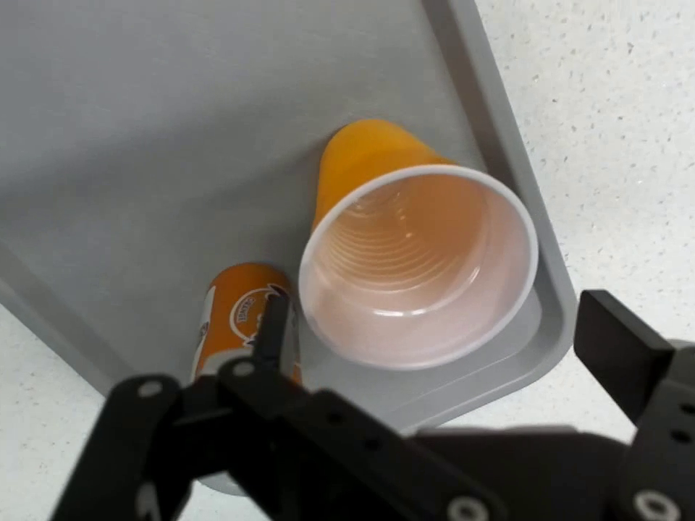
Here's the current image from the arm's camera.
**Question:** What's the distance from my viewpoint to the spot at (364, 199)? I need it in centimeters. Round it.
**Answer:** Its depth is about 30 centimetres.

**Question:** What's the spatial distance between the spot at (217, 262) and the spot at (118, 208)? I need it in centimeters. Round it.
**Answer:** Straight line: 6 centimetres.

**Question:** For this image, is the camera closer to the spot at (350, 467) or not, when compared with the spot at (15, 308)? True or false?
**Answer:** true

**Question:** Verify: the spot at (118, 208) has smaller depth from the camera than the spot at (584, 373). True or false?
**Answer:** true

